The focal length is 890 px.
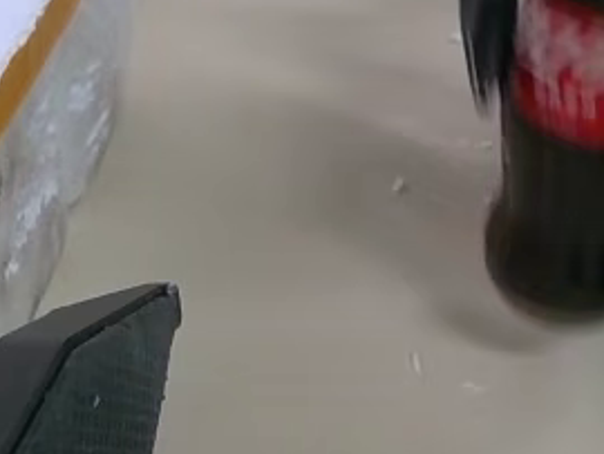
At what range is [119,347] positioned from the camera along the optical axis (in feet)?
0.281

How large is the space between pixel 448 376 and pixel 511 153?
0.262 feet

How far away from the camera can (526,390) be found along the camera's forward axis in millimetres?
283

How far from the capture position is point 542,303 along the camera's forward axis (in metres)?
0.268

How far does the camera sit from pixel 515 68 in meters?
0.233

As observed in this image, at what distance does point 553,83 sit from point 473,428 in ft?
0.370

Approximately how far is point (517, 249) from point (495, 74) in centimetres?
5.6

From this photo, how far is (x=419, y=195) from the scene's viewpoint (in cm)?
33.7

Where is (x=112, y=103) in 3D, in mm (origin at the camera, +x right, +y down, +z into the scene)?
(-67, -44, 330)

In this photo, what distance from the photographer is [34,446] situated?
0.223ft

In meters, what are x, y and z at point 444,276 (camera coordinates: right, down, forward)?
(0.051, 0.018, 0.311)

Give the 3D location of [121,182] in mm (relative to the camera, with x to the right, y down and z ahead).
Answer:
(-64, -16, 327)

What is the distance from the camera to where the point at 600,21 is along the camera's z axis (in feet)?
0.674

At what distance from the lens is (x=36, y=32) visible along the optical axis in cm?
23.4

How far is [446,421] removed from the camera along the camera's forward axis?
0.274 meters
